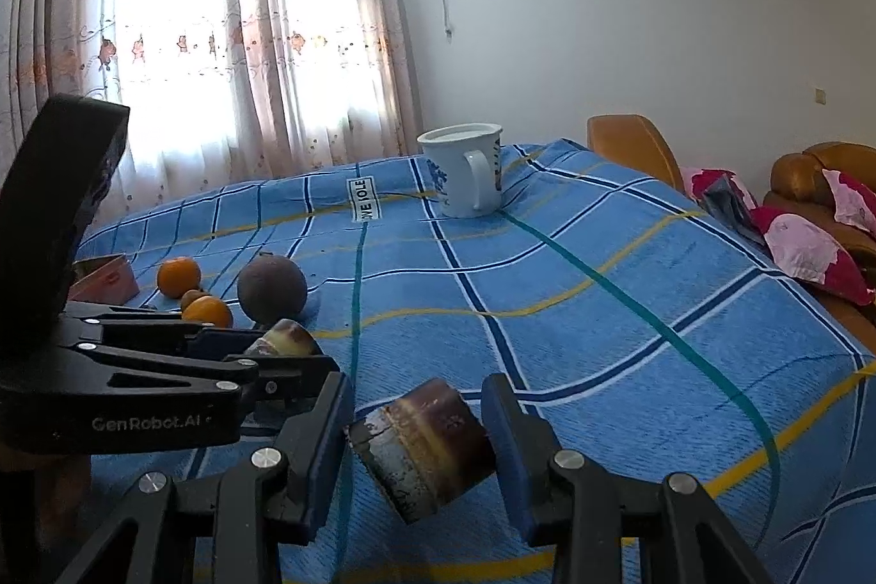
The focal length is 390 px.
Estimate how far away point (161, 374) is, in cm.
10.1
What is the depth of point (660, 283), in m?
0.18
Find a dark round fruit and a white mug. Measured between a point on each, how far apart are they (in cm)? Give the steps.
Dark round fruit: pixel (272, 283), depth: about 23.9 cm
White mug: pixel (464, 159), depth: about 40.4 cm
Offset in the image plane: about 19.5 cm
Depth offset = 40.4 - 23.9 = 16.5 cm
Distance = sqrt(offset in the image plane^2 + depth offset^2) = sqrt(19.5^2 + 16.5^2) = 25.5 cm
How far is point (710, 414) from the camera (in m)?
0.11
